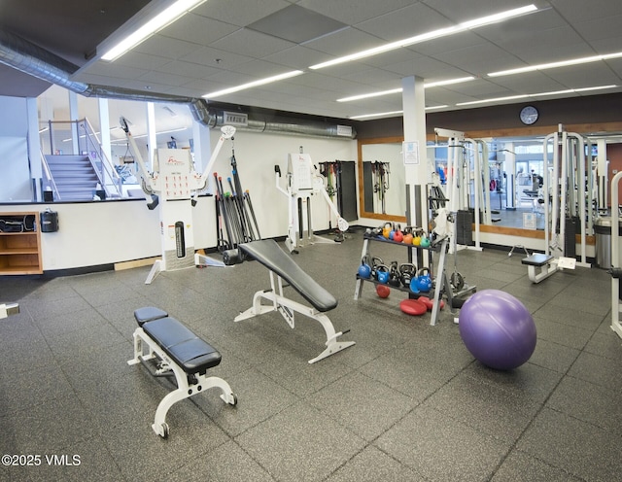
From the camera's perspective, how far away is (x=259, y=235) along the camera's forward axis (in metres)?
7.59

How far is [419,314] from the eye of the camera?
3.96 m

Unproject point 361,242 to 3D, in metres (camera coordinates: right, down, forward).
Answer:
(1.00, 0.03, 8.13)

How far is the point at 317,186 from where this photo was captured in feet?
25.7

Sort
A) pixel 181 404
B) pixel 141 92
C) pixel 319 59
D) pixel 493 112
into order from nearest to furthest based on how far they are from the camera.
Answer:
pixel 181 404 → pixel 319 59 → pixel 141 92 → pixel 493 112

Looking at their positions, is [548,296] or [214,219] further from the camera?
[214,219]

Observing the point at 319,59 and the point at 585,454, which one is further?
the point at 319,59

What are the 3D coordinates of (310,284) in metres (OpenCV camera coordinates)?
(0.00, 0.35, 3.29)

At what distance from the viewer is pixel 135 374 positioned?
2896mm

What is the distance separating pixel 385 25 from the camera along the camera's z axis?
10.8 feet

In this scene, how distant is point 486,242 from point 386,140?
3.13m

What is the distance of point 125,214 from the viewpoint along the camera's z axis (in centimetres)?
636

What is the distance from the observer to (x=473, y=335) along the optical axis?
2801mm

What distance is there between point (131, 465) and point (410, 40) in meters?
3.77

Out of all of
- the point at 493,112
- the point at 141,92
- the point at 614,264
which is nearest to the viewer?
the point at 614,264

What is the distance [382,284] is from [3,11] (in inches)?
194

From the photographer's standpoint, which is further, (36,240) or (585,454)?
(36,240)

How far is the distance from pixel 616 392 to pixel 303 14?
131 inches

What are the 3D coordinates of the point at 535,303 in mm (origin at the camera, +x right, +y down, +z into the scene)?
(2354, 656, 4262)

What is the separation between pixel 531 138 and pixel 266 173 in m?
5.24

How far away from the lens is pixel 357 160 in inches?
382

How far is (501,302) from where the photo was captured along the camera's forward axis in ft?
9.16

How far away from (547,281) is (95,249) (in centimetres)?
631
